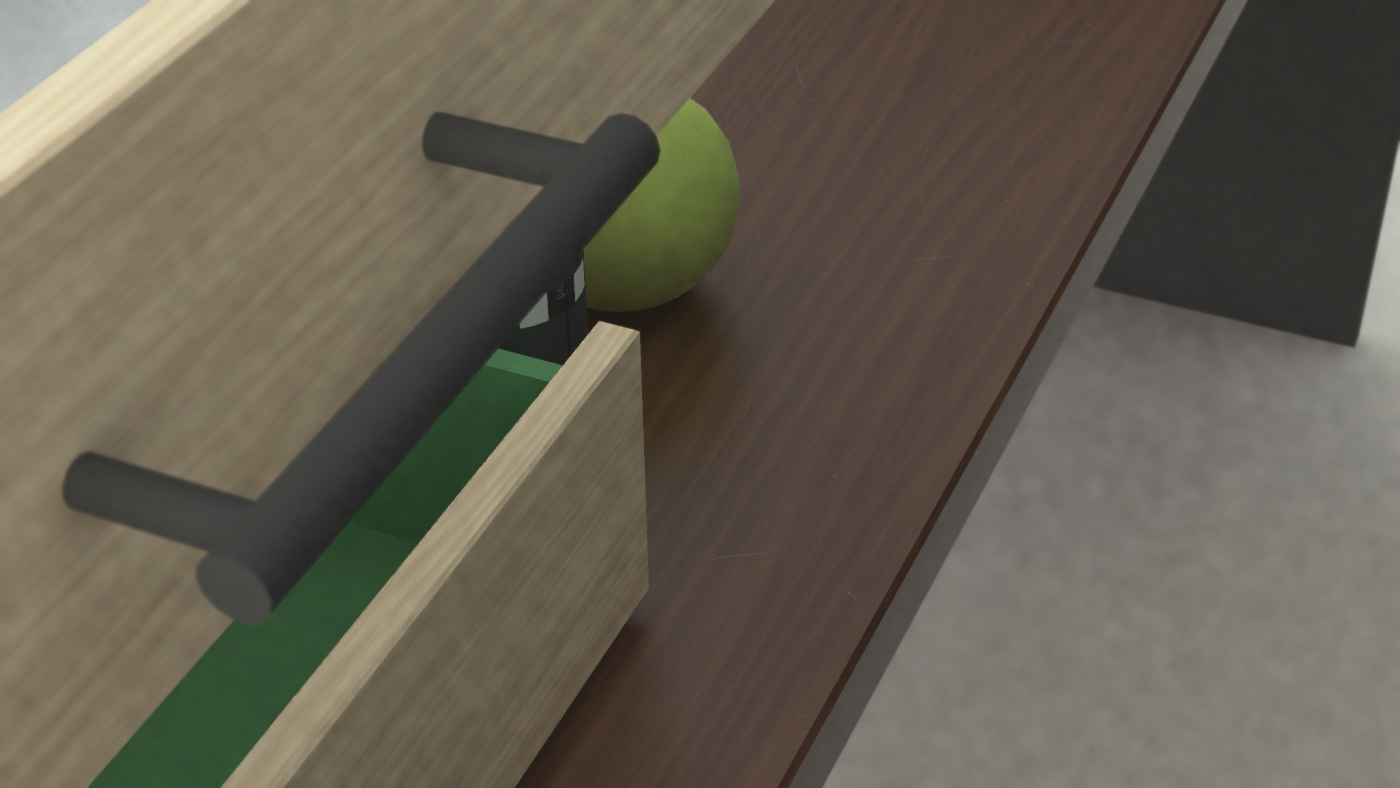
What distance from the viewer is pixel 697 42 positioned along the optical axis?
17.93 inches

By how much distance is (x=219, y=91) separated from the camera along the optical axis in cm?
29.9

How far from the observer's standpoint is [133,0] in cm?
49.4

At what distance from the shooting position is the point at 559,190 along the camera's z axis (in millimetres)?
336

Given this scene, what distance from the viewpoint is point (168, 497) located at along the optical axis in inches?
11.15

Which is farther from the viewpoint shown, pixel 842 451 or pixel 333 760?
pixel 842 451

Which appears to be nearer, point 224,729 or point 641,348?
point 224,729

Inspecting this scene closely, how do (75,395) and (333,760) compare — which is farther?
(333,760)

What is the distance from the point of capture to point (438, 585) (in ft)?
1.666

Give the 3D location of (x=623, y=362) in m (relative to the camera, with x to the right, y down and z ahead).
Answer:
(-0.020, -0.008, 0.580)

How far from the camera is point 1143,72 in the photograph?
888 mm

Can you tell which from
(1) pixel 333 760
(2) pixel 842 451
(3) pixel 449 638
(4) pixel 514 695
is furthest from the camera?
(2) pixel 842 451

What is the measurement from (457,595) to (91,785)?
0.436 ft

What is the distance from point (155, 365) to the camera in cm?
30.1

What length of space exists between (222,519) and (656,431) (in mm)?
433

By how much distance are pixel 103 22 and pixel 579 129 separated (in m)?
0.135

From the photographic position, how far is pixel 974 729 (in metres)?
1.647

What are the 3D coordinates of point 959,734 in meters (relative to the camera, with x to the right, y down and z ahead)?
(0.191, 0.251, 1.644)

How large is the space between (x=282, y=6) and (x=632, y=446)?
0.302 metres

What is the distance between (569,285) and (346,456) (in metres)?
0.357

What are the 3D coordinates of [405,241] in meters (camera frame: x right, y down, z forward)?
(-0.047, -0.025, 0.359)

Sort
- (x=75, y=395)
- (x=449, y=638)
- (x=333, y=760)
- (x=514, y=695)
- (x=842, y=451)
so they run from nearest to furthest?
(x=75, y=395), (x=333, y=760), (x=449, y=638), (x=514, y=695), (x=842, y=451)

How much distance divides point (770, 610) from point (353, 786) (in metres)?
0.182
